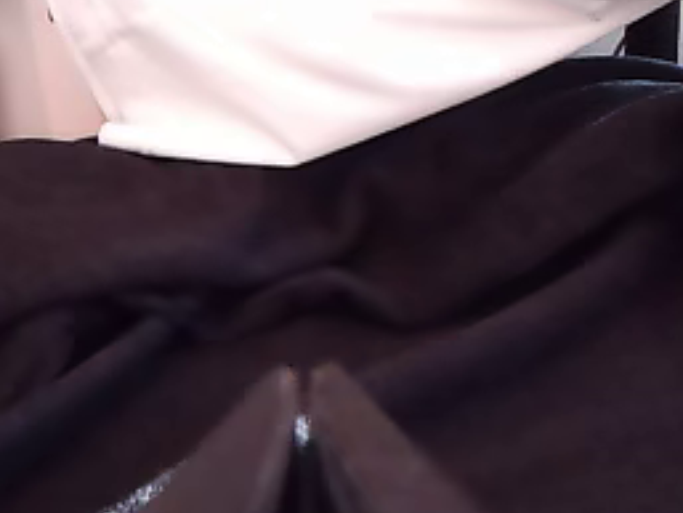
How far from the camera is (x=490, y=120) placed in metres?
0.507

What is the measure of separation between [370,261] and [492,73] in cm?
9.1

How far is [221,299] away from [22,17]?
278mm

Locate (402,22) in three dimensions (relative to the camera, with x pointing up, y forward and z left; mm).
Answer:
(93, 476, -25)

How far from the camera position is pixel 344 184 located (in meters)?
0.518

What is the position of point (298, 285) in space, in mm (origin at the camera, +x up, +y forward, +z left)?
(-11, 476, 17)

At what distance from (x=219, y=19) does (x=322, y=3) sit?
4.4 cm

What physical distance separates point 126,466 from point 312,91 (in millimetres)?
171

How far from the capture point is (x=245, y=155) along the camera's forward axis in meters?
0.505

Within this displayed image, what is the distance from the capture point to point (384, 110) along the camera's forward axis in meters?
0.487

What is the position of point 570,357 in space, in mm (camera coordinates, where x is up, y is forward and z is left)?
(-34, 430, -79)

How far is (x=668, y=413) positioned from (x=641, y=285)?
65mm

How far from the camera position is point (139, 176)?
1.697 ft

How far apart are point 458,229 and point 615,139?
0.070 metres

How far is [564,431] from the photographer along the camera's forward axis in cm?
39.8

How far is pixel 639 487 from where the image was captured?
0.371m

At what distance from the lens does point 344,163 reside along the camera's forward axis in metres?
0.521

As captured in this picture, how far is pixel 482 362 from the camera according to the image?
420 millimetres
